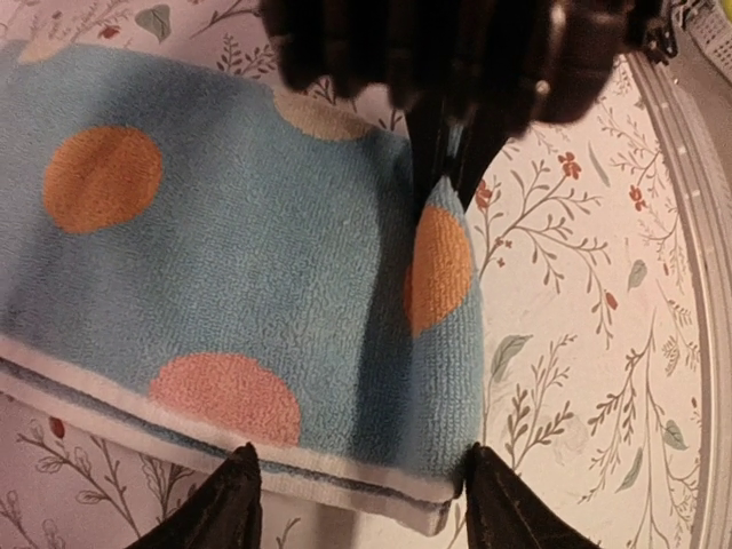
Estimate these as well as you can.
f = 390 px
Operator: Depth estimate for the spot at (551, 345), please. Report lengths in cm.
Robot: 15.3cm
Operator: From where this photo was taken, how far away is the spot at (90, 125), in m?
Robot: 0.114m
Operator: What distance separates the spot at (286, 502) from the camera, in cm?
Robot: 10.9cm
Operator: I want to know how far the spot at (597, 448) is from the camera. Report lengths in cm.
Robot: 14.5cm
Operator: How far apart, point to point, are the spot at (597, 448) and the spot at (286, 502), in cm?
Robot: 13.8cm
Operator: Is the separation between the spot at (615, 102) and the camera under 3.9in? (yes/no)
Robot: No
